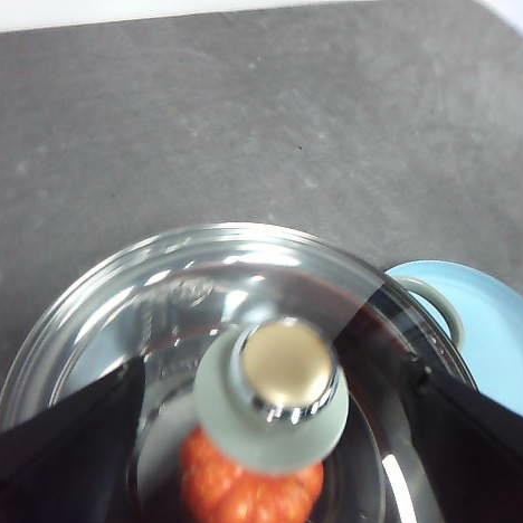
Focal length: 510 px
To keep a napkin apart from the lid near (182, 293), which side of the photo, left or right, should it be placed on?

right

A hand reaching in from which edge of the photo is less likely to knock the lid, left or right?

right

Suppose the blue plate near (515, 357) gets nudged to the right in the picture; would it end up more centred?

no

